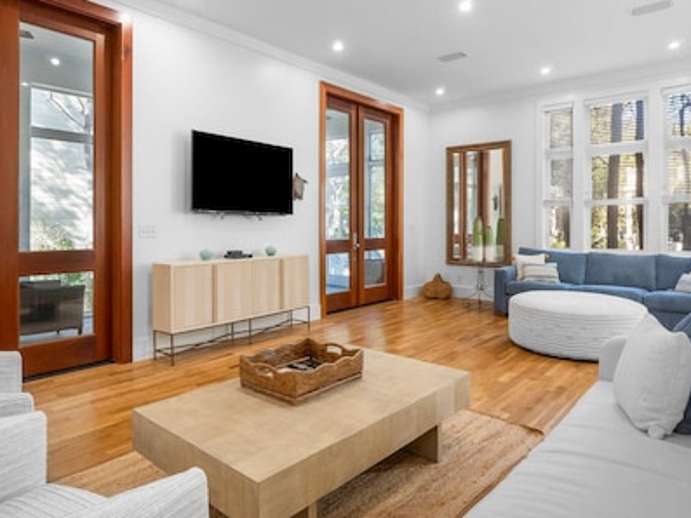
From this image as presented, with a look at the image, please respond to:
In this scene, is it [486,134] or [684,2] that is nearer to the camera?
[684,2]

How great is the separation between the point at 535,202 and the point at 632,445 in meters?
5.41

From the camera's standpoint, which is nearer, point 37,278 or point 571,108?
point 37,278

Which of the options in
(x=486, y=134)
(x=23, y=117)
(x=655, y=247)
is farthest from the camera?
(x=486, y=134)

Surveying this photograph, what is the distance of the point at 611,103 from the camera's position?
5.95 metres

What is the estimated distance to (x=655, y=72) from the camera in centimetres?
556

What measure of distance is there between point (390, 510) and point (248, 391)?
720 millimetres

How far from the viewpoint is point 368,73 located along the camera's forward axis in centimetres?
581

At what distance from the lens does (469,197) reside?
703cm

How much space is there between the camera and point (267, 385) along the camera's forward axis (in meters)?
1.96

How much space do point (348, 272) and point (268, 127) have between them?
2205 mm

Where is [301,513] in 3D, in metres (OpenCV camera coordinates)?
(-0.15, 0.84, 1.62)

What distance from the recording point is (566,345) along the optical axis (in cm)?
398

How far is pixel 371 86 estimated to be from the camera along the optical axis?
6.16 metres

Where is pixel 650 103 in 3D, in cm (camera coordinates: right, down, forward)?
(355, -184, 563)

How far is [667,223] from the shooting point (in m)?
5.70

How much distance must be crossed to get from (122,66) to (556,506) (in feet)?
12.8

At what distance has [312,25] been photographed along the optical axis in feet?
14.1

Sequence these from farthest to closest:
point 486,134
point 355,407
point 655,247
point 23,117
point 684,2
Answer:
point 486,134 → point 655,247 → point 684,2 → point 23,117 → point 355,407

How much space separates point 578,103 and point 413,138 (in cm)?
218

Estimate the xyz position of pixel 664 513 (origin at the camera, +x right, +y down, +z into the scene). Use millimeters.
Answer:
(724, 579, 1156)

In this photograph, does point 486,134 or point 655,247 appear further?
point 486,134

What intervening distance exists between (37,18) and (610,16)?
4711 millimetres
